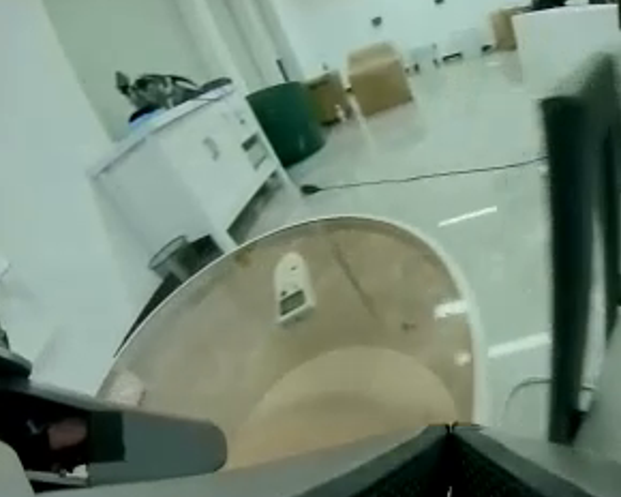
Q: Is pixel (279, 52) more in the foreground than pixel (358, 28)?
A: Yep
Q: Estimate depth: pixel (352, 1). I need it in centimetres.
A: Its depth is about 476 cm.
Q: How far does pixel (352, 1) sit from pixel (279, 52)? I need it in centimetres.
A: About 174 cm, straight-line.
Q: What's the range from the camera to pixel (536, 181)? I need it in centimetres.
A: It's roughly 106 cm from the lens.
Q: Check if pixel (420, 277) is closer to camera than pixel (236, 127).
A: Yep
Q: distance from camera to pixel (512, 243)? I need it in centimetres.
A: About 87 cm.
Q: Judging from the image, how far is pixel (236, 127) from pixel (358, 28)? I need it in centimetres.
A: About 420 cm apart.
